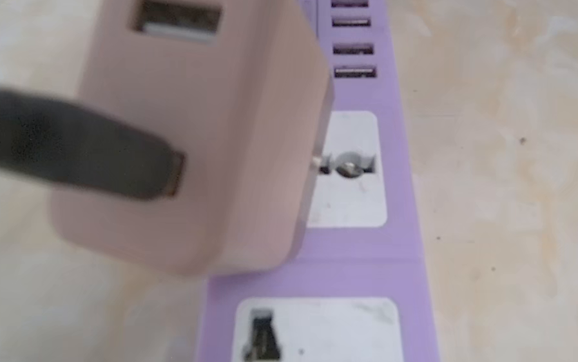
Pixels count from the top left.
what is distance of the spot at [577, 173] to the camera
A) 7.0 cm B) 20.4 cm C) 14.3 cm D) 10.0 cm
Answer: C) 14.3 cm
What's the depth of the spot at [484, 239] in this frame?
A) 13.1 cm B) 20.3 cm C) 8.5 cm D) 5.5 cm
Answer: A) 13.1 cm
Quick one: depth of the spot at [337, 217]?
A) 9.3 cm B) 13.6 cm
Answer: A) 9.3 cm
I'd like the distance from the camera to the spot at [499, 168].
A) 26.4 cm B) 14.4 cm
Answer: B) 14.4 cm
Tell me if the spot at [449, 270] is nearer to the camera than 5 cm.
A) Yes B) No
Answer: B) No
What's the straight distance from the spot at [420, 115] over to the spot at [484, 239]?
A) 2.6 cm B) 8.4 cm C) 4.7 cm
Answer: C) 4.7 cm
